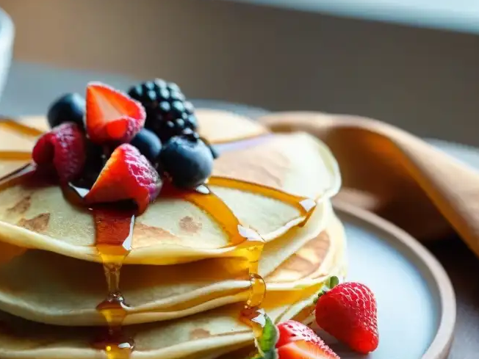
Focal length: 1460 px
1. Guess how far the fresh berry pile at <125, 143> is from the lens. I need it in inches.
approximately 22.0 inches
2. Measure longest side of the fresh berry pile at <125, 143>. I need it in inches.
approximately 2.6 inches
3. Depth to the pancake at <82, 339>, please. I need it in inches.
approximately 20.8 inches
